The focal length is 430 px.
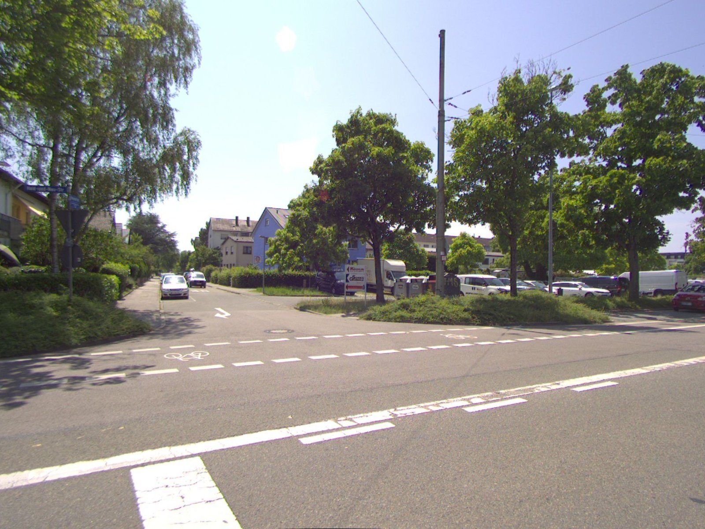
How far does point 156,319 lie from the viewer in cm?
1382

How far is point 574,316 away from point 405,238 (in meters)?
30.8

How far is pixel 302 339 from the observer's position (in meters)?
9.54

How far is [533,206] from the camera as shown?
2619cm

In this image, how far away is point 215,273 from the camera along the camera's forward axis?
2402 inches

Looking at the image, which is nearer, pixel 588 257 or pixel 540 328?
pixel 540 328

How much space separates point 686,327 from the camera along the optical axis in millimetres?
13506

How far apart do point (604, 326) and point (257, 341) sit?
34.8 ft

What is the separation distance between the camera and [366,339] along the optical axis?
9593 millimetres

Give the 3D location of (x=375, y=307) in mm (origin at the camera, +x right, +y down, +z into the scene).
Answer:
(841, 1525, 16156)

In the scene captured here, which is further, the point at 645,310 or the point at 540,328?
the point at 645,310

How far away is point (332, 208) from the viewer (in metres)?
21.5

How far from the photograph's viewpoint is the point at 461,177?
659 inches

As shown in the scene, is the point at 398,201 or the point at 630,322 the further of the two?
the point at 398,201

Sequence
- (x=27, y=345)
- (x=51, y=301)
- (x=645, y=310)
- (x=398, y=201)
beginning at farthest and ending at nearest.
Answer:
(x=398, y=201) → (x=645, y=310) → (x=51, y=301) → (x=27, y=345)

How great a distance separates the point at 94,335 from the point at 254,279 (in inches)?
1420

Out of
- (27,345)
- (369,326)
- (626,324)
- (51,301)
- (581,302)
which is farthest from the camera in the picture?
(581,302)

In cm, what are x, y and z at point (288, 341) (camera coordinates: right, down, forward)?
(-133, 154, 896)

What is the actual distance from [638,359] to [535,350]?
1691 mm

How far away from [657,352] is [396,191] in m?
16.1

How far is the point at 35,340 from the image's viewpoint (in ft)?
26.9

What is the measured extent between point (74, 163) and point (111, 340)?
9839 mm

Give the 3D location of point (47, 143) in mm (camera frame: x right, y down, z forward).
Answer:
(-10700, -4082, 14812)
